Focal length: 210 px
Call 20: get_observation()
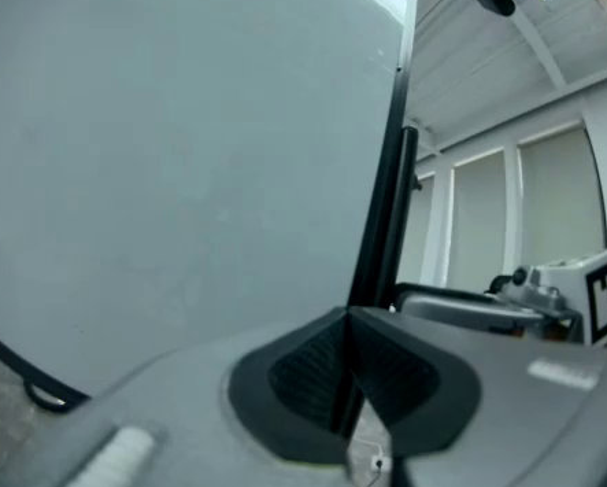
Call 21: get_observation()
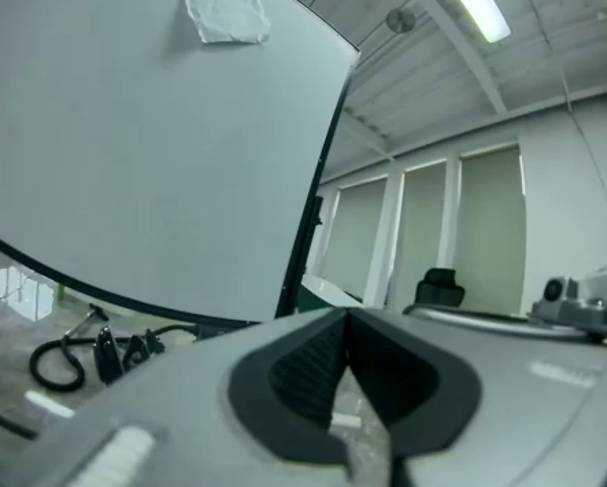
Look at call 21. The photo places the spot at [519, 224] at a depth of 50 inches.
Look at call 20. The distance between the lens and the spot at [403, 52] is 7 inches.
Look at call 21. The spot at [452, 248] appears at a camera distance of 71 inches.
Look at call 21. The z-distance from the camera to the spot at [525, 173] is 44 inches.
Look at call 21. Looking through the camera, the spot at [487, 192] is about 61 inches away.
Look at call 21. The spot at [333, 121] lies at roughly 19 inches from the camera.
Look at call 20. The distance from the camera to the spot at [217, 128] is 5 inches.
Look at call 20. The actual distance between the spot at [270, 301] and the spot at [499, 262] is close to 88 inches.
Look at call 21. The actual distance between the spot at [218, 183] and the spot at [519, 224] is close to 90 inches.
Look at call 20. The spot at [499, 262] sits 57 inches from the camera.
